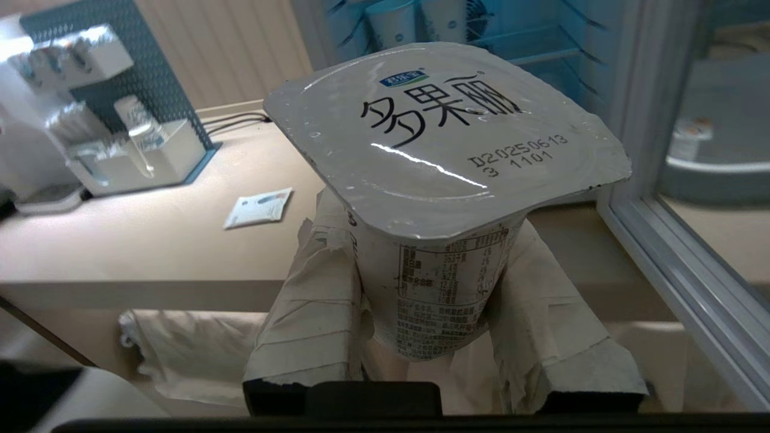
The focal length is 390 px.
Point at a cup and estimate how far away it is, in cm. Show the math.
Position in the image: (442, 20)
Edges: (425, 21), (465, 21)
Size in pixels = 465 − 425 = 40 px
Real size ≈ 6.0 cm
Distance = focal length × real size ÷ size in pixels = 390 × 6.0 ÷ 40 = 58.5 cm
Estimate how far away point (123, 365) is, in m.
1.147
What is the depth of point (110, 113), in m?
1.011
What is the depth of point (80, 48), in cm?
80.9
